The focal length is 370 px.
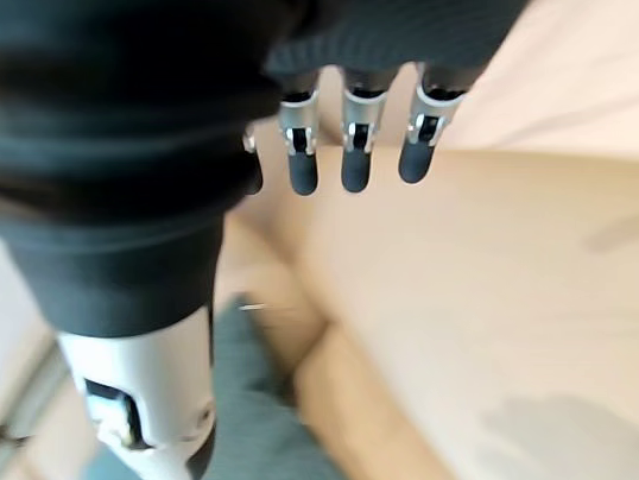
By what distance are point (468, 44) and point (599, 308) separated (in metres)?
0.21

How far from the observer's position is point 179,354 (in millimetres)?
67

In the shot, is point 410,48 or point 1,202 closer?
point 1,202

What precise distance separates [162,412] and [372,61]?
0.08m

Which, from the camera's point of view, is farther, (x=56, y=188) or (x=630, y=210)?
(x=630, y=210)

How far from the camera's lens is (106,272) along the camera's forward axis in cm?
5.2

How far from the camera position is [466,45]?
74 millimetres

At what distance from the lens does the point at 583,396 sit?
212 millimetres

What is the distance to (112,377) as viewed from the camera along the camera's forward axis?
65 millimetres

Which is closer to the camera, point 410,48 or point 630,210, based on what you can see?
point 410,48

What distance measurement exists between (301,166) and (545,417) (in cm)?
20.0

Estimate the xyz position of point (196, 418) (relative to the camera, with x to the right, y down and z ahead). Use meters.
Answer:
(-0.028, 0.042, 0.083)

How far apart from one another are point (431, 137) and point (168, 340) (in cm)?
14.2

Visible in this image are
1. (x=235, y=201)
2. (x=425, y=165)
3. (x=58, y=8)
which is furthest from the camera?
(x=425, y=165)

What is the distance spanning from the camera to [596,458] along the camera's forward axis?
19.7 cm

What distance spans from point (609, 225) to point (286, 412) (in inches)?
16.16

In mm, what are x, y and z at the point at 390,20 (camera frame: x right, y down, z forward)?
(11, -35, 64)

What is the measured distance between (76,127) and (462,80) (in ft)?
0.36

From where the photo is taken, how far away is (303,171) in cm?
20.7

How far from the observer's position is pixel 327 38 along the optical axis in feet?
0.21

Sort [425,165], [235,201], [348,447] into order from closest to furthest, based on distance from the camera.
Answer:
1. [235,201]
2. [425,165]
3. [348,447]

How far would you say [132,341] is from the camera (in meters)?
0.06

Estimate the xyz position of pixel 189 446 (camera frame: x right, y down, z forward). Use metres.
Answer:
(-0.032, 0.050, 0.086)
